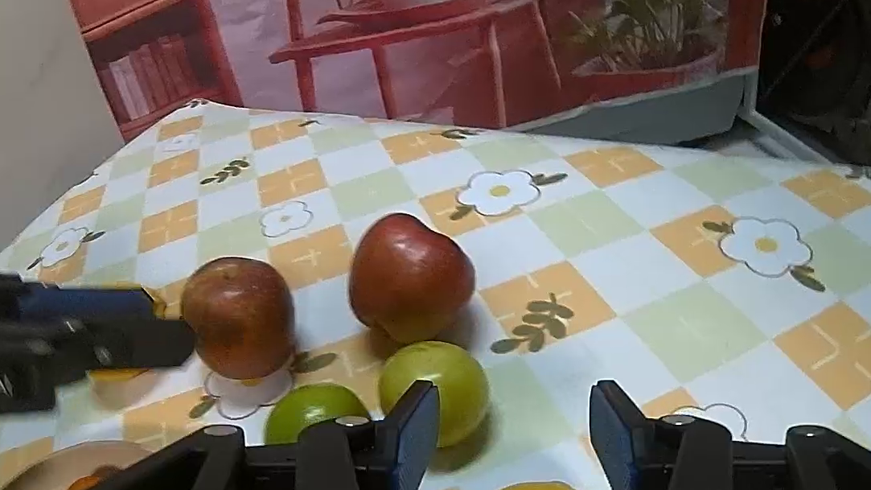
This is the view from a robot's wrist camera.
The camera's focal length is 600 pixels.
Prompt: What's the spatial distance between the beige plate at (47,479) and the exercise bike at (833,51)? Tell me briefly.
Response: Straight line: 1.358 m.

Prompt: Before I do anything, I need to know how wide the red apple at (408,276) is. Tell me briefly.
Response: I'd estimate 0.061 m.

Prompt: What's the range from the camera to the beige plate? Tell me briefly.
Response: Depth: 0.223 m.

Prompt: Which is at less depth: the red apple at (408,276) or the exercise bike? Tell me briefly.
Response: The red apple, I think.

